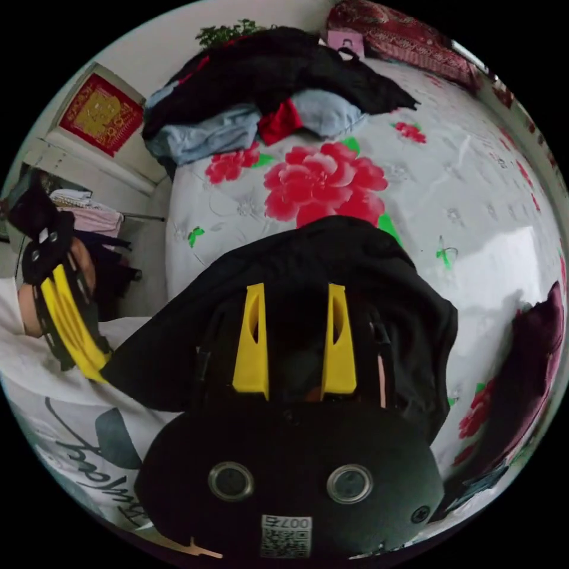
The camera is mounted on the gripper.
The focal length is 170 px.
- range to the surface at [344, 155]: 11 inches
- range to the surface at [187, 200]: 14 inches
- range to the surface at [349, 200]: 11 inches
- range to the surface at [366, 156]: 11 inches
